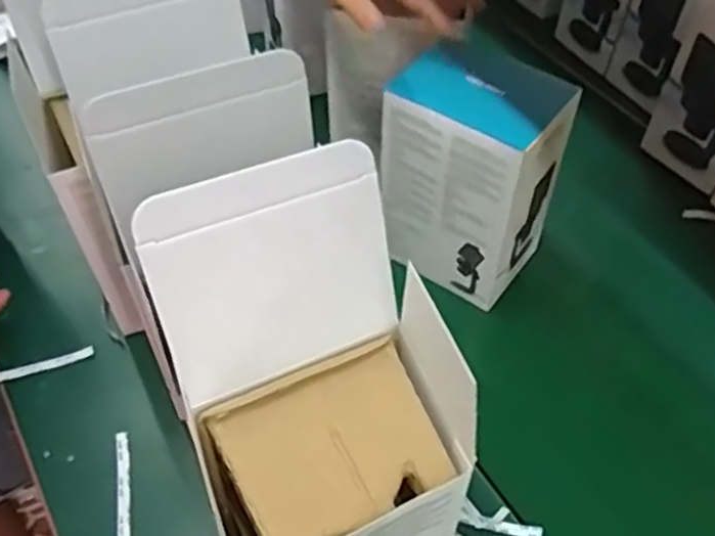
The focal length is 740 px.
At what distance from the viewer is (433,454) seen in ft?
1.531

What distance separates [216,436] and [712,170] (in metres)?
0.704

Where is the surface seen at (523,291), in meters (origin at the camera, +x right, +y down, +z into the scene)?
(0.301, 0.042, 1.343)

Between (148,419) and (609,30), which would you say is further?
(609,30)

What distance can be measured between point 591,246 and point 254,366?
91.8cm

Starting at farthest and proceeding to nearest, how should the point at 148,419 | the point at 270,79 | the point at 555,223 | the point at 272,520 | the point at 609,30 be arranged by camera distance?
1. the point at 555,223
2. the point at 609,30
3. the point at 148,419
4. the point at 270,79
5. the point at 272,520

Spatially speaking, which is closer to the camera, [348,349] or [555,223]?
[348,349]

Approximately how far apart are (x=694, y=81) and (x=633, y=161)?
8.53 inches

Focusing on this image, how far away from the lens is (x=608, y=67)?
1.055 m

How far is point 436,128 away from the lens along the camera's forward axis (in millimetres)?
666

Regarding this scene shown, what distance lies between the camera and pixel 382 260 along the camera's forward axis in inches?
18.87

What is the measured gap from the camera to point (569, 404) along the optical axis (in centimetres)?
131.9

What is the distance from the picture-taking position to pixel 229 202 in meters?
0.415

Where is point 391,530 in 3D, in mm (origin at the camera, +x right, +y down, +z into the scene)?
(21, 159, 451)

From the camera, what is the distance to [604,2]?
1007 mm

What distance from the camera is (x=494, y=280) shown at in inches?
30.61

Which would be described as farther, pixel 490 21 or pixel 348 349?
pixel 490 21

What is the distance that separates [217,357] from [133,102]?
0.163m

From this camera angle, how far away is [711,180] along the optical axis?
0.891m

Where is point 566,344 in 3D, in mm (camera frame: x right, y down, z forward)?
(372, 136, 1318)

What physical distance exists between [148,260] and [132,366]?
0.401 m

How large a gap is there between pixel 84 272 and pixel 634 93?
75.7cm

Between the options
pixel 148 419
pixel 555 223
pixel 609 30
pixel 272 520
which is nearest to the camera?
pixel 272 520
